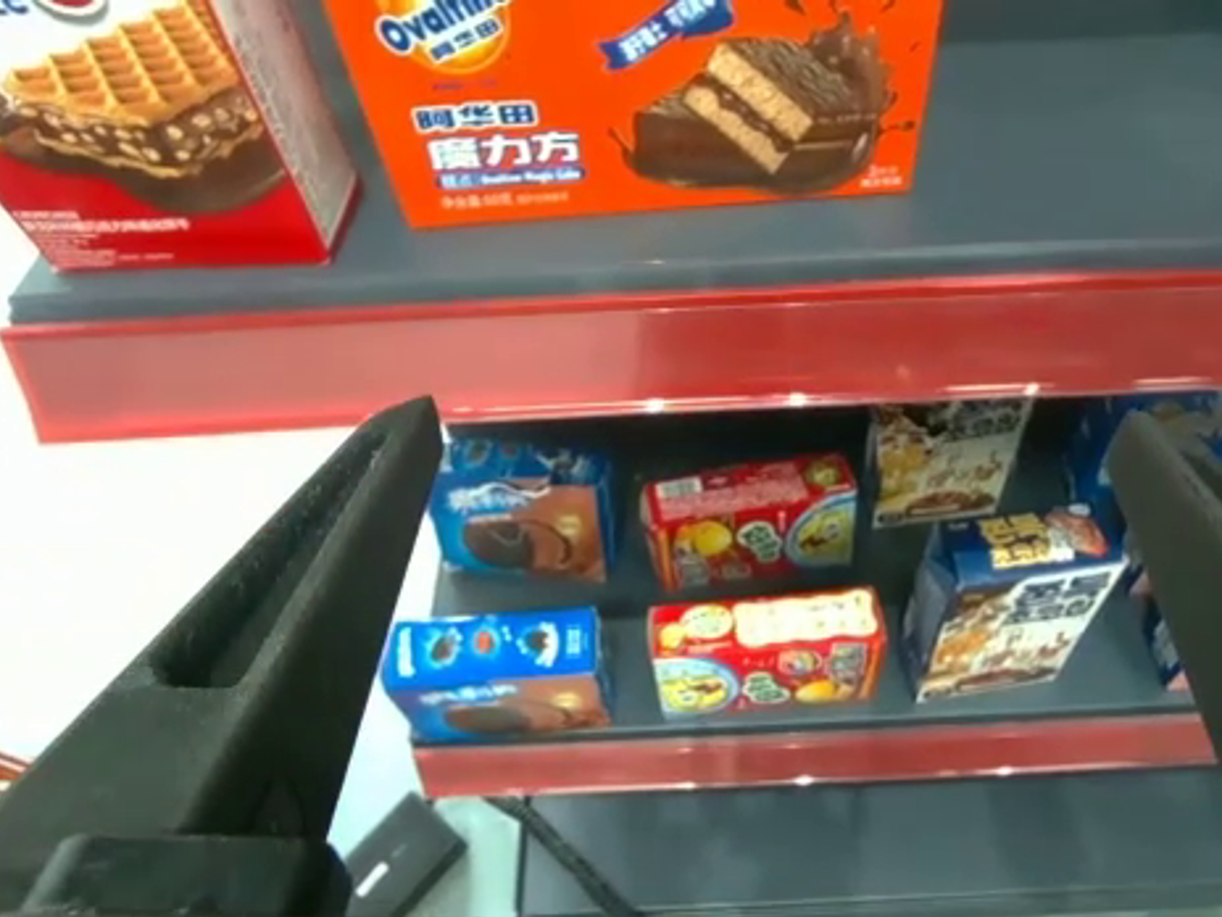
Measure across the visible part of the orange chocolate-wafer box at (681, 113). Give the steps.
Physical size ~ 17.3 cm
Endpoints: (367, 113), (925, 113)
Size in the image = 925 - 367 = 558 px
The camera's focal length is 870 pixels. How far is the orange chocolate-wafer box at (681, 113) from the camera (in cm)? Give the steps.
Depth = focal length * physical size / size in the image = 870 * 17.3 / 558 = 27.0 cm
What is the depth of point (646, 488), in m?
0.607
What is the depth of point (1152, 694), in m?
0.591
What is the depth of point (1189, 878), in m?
0.866
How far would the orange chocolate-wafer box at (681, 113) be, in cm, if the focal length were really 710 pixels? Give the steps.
Depth = focal length * physical size / size in the image = 710 * 17.3 / 558 = 22.0 cm
